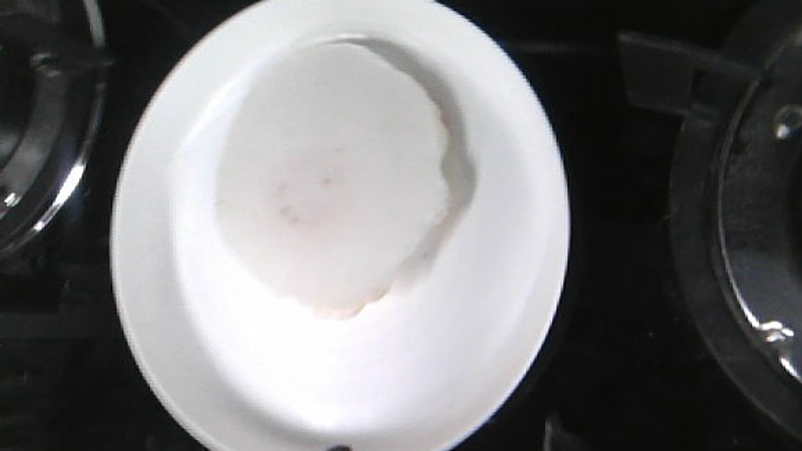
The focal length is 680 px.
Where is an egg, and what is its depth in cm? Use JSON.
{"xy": [335, 189], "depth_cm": 27.3}
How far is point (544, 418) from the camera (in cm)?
24.6
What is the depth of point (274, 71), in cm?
27.9
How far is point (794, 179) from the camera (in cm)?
21.4
